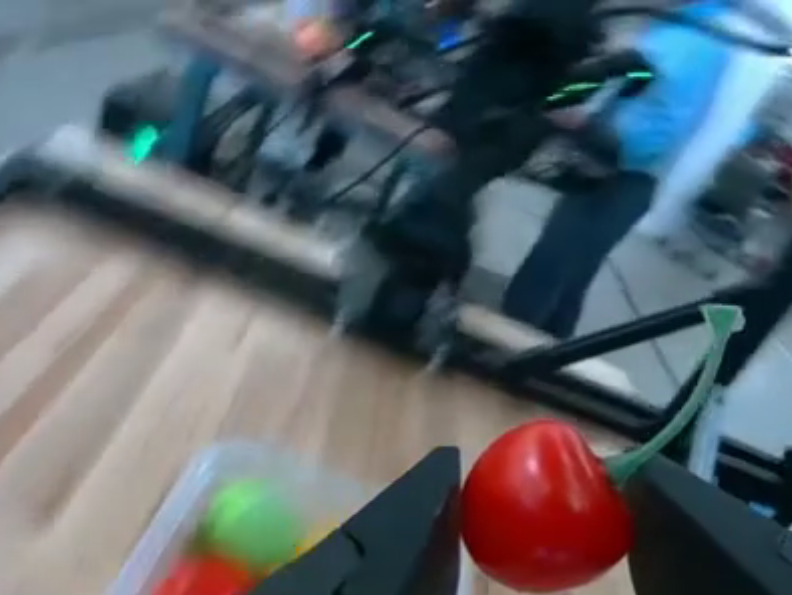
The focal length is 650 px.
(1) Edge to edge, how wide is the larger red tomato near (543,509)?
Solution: 0.9 inches.
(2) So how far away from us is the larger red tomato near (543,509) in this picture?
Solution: 3.7 inches.
